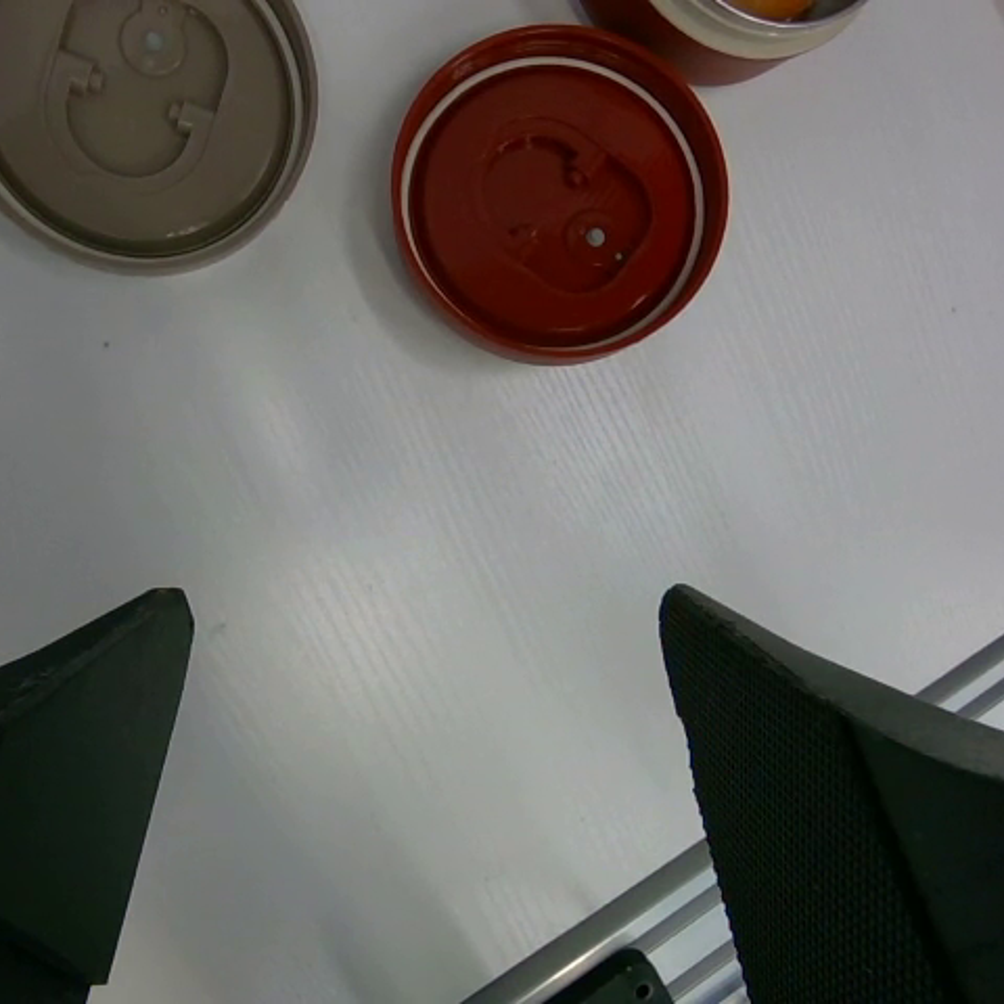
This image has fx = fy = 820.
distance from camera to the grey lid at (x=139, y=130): 27 cm
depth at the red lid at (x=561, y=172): 29 cm
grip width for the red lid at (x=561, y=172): 12 cm
